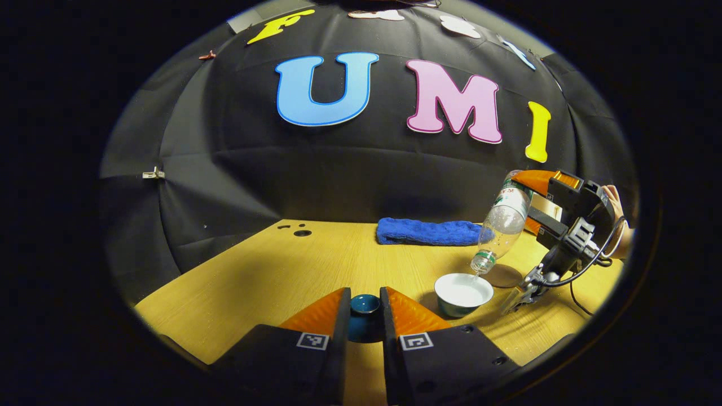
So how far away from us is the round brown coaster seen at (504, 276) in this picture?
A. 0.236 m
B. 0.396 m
A.

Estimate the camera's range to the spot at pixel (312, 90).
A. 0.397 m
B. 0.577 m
A.

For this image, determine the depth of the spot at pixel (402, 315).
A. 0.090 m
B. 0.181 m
A.

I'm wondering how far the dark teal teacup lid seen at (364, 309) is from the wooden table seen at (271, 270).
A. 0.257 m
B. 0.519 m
A.

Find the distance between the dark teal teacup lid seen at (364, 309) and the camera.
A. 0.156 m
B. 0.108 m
B.

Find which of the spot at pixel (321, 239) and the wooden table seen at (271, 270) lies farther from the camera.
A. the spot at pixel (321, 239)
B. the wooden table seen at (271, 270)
A.

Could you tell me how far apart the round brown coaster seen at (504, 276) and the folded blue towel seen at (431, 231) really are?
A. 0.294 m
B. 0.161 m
A.

